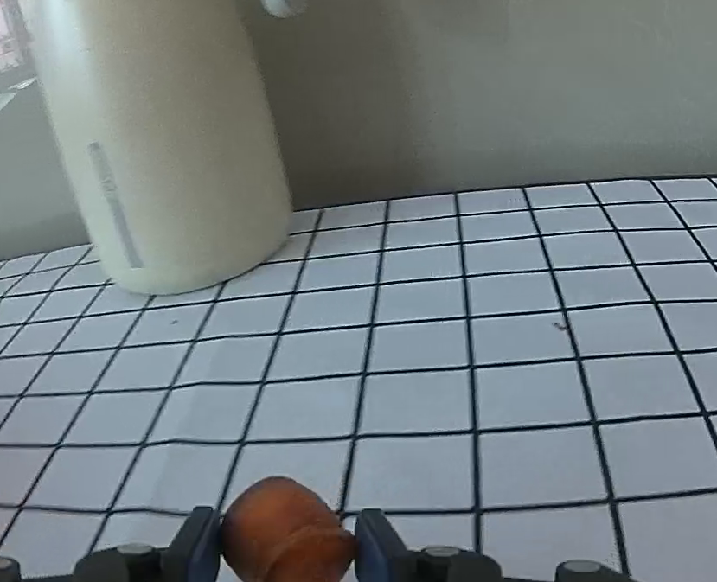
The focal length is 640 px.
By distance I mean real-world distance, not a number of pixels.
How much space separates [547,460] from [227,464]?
0.123 m

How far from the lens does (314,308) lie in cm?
33.9

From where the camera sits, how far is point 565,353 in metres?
0.272

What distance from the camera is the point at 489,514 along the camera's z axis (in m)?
0.203

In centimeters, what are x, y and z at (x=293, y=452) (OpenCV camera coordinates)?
(-2.5, 6.3, 24.5)

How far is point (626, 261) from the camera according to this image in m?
0.331

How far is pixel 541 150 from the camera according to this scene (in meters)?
0.449

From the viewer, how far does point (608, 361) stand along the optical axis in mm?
262

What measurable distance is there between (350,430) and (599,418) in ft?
0.325

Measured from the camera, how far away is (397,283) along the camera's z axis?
1.145ft

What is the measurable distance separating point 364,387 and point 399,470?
0.175ft

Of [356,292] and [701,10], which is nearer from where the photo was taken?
[356,292]

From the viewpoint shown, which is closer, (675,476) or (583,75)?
(675,476)

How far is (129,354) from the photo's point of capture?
12.99 inches

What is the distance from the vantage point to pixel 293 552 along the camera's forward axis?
0.398ft

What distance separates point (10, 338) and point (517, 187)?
0.355 m

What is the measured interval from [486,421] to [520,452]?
2.2 cm

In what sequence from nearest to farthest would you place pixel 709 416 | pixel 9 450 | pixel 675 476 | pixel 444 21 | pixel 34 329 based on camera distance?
pixel 675 476 < pixel 709 416 < pixel 9 450 < pixel 34 329 < pixel 444 21

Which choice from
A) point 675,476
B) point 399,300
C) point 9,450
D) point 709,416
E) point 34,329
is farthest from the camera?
point 34,329

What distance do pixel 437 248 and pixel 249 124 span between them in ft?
0.425

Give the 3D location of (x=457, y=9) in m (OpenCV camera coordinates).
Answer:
(0.070, -0.194, 0.410)

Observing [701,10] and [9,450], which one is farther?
[701,10]

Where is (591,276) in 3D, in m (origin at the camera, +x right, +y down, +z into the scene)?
(0.122, -0.010, 0.324)
